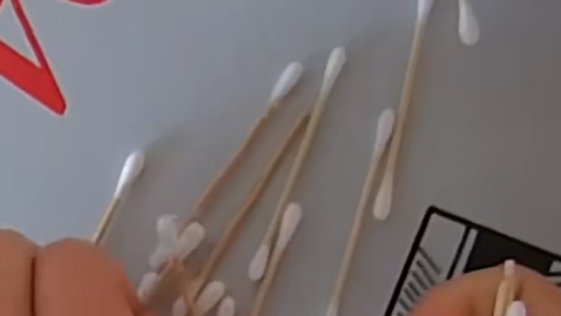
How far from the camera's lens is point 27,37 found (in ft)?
0.759

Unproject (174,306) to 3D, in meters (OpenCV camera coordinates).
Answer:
(-0.030, 0.042, 0.227)

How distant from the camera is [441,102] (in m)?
0.243

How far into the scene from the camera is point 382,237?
0.777 ft

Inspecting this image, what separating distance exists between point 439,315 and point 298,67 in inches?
3.34

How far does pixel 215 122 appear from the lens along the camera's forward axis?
237 millimetres

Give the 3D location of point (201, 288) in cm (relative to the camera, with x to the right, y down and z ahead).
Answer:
(-2.2, 3.7, 22.8)

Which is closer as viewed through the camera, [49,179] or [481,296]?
[481,296]

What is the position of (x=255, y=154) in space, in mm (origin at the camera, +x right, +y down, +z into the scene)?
(-7, -1, 235)

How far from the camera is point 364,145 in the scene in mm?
236

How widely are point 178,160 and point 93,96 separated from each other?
1.19 inches

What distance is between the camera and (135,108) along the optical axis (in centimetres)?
23.5

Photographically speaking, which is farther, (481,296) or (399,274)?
(399,274)

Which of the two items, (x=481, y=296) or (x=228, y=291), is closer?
(x=481, y=296)

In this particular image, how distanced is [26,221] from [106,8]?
6.5 centimetres

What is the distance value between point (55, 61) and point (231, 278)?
0.080m

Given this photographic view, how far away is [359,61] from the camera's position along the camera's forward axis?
23.8 cm

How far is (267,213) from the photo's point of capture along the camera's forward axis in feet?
0.763

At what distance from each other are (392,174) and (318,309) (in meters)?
0.045

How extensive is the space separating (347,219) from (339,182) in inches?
0.43

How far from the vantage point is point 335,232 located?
234 millimetres
